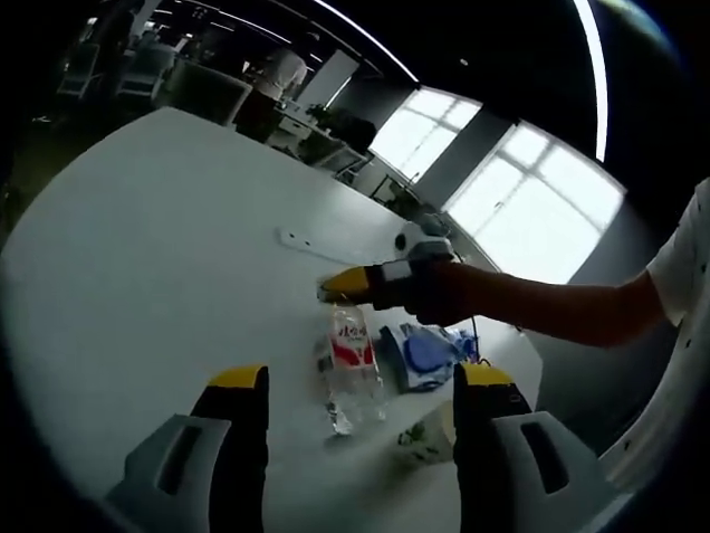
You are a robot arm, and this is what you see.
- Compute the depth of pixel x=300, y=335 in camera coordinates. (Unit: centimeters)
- Maybe 27.1 cm.
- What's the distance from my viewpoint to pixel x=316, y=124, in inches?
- Depth: 123.0 in.
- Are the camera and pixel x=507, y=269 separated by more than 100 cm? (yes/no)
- Yes.
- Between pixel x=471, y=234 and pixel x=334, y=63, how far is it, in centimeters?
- 504.6 cm or so.
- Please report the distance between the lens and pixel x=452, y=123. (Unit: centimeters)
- Roughly 297.2 cm from the viewpoint.
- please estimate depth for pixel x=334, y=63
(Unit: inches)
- Maybe 158.4 in.
